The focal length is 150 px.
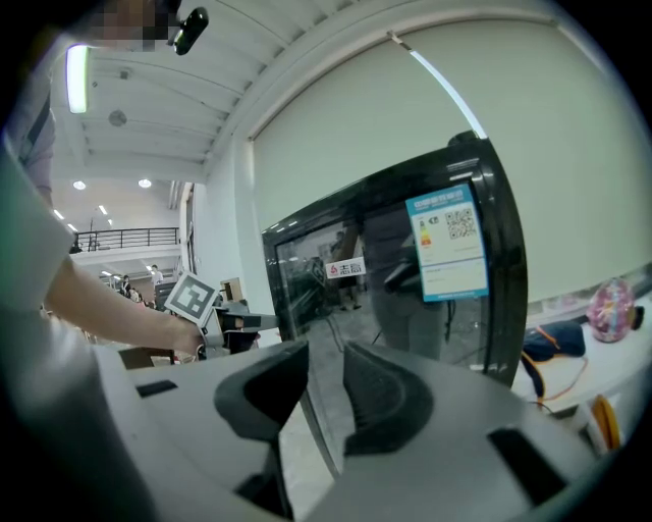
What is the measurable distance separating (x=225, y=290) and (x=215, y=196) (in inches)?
49.29

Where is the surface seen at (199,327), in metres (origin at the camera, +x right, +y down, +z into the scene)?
(-0.179, 0.091, 0.169)

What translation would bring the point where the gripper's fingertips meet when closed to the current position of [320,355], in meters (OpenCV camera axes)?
(-0.005, 0.108, 0.138)

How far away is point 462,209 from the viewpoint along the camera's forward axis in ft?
0.379

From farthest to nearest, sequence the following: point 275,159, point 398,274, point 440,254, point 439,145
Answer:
point 275,159
point 439,145
point 398,274
point 440,254

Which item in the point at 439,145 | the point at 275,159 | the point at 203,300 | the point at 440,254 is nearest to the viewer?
the point at 440,254

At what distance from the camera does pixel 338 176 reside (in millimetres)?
867

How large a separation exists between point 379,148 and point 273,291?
888 millimetres

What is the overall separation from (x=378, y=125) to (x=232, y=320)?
3.553 feet

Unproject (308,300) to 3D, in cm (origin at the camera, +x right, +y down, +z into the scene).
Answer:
(-3.1, 6.1, 24.7)

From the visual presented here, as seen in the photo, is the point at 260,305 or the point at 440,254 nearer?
the point at 440,254

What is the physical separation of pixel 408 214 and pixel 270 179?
56.90 inches

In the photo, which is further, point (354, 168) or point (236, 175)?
point (236, 175)

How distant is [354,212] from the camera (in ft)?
0.607

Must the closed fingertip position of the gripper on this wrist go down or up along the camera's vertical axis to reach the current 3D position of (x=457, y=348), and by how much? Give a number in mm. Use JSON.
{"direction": "down", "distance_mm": 40}

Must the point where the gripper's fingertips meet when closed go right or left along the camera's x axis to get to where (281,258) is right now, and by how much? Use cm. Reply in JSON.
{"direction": "left", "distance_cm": 7.7}

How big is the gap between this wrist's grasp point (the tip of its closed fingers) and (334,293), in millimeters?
110

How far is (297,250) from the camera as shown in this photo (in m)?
0.251

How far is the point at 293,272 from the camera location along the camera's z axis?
0.261m

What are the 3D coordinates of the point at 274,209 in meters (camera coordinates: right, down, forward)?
(-0.456, -0.466, 1.253)

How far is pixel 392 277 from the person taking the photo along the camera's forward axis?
165mm

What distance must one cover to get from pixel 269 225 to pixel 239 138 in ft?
3.918

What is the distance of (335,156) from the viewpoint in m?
0.860

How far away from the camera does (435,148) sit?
0.542 meters

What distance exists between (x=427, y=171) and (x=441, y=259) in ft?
0.301

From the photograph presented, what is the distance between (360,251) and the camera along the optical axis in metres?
0.187

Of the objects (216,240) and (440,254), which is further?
(216,240)
